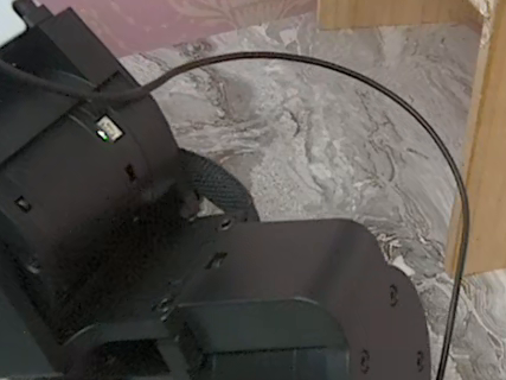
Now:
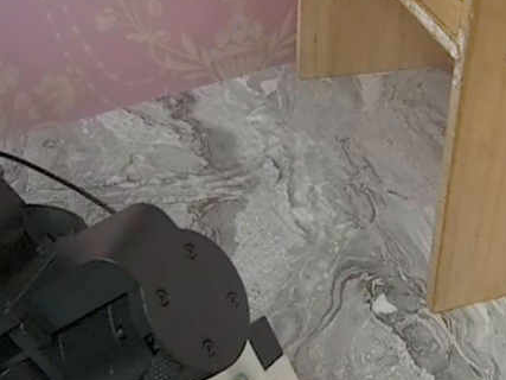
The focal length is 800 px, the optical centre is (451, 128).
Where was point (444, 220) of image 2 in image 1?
[467, 184]
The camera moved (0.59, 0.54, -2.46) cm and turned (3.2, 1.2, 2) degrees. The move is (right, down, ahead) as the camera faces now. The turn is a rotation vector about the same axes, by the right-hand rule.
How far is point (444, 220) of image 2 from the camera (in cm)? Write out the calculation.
Same point in image 1: (467, 184)
Lens distortion: small, but non-square pixels can throw off triangulation
Depth by eye ≈ 59.2 cm
